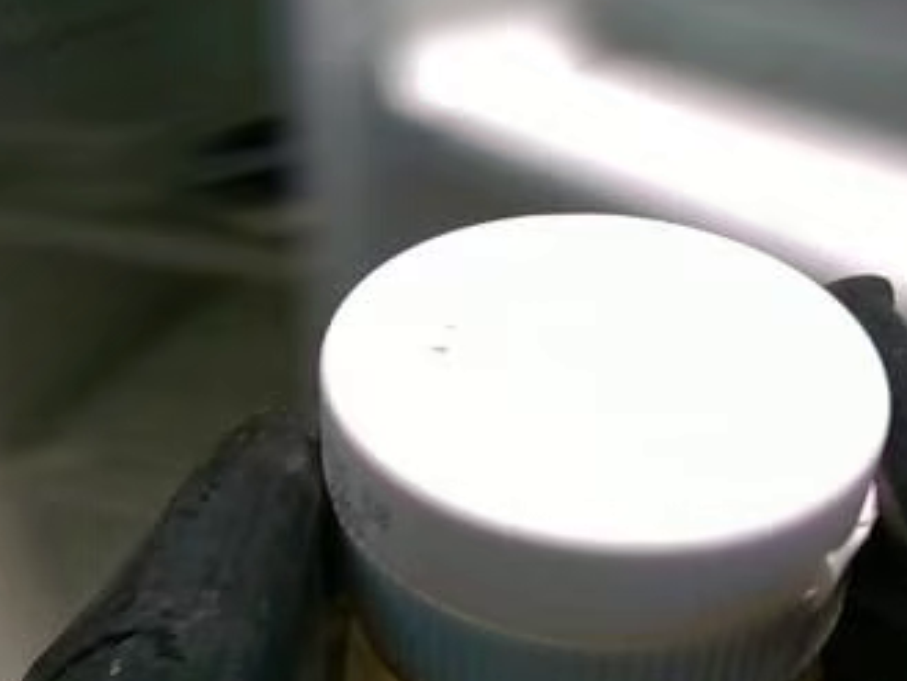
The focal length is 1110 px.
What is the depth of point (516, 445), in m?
0.068
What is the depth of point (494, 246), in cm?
8.6
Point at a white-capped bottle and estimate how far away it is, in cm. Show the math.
Position in the image: (607, 425)
Edges: (359, 623), (831, 623)
Size in pixels = 831 - 359 = 472 px
Physical size: about 3.1 cm
Distance from the camera = focal length * physical size / size in pixels = 1110 * 3.1 / 472 = 7.3 cm
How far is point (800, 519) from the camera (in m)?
0.063
